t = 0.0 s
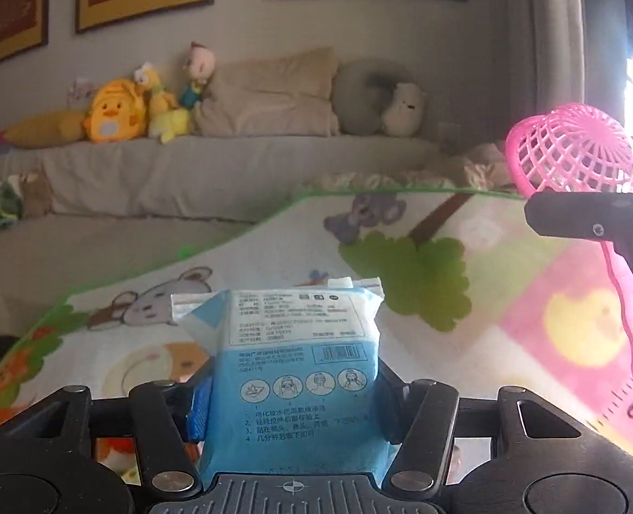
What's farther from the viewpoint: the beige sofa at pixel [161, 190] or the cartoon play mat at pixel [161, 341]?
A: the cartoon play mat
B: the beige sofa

B: the beige sofa

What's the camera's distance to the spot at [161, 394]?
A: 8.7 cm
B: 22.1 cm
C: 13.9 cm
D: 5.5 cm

A: 8.7 cm

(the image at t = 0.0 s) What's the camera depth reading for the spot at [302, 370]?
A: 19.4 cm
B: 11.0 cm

B: 11.0 cm

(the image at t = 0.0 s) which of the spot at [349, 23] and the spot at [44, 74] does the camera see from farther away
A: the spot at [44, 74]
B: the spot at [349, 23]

A: the spot at [44, 74]

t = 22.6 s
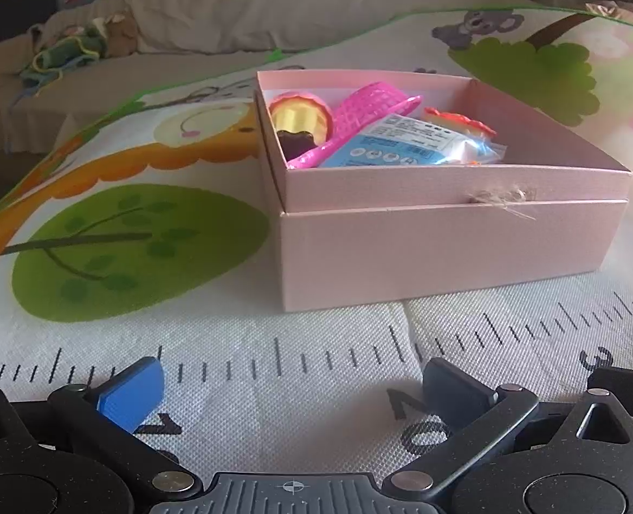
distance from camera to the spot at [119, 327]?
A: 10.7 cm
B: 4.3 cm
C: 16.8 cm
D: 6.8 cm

C: 16.8 cm

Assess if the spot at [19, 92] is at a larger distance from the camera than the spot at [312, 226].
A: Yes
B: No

A: Yes

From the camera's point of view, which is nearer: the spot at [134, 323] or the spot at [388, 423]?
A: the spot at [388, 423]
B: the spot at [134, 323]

A: the spot at [388, 423]

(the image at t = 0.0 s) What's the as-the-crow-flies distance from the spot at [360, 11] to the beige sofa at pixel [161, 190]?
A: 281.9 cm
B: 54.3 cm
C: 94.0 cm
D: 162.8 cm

C: 94.0 cm

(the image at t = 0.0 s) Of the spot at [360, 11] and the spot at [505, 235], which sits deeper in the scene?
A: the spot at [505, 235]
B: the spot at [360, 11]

B: the spot at [360, 11]

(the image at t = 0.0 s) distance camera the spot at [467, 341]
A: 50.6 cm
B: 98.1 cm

A: 50.6 cm

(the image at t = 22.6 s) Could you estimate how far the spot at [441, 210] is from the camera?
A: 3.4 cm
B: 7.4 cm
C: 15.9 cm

C: 15.9 cm

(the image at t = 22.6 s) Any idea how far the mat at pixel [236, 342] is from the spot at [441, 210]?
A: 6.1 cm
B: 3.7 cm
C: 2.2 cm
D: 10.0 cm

D: 10.0 cm

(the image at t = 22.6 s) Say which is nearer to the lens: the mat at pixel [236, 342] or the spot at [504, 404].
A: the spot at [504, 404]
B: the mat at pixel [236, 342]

A: the spot at [504, 404]

